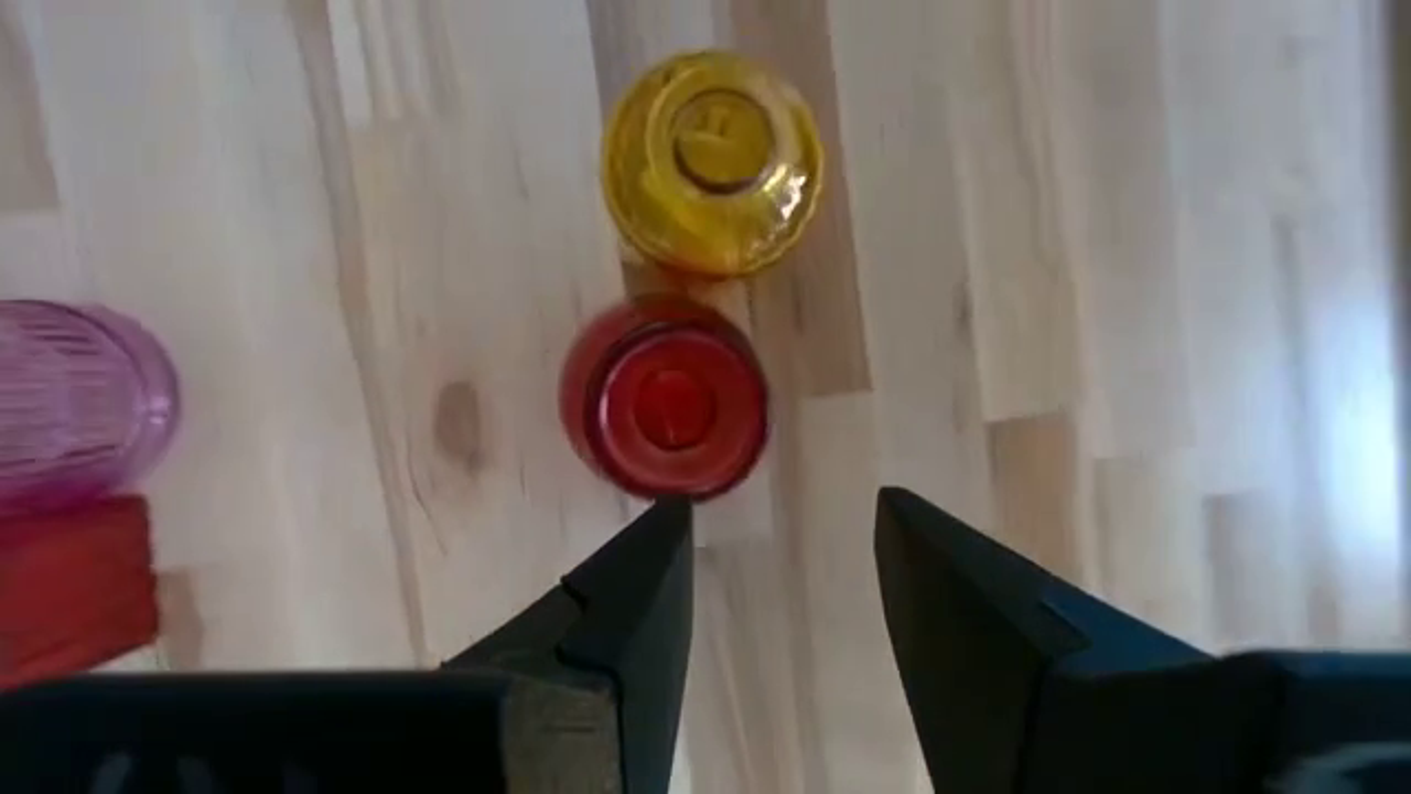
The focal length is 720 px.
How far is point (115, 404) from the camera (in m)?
0.219
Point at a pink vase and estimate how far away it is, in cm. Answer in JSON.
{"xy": [91, 404], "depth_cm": 21.1}
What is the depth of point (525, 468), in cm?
26.1
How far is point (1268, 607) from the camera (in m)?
0.295
